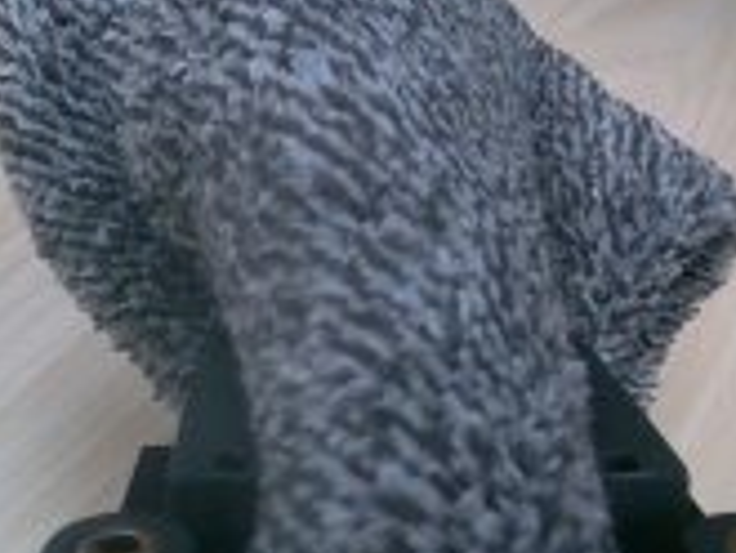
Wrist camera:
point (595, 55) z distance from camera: 261 millimetres
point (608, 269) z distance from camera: 124 millimetres
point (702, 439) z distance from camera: 199 millimetres
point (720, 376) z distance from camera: 209 millimetres
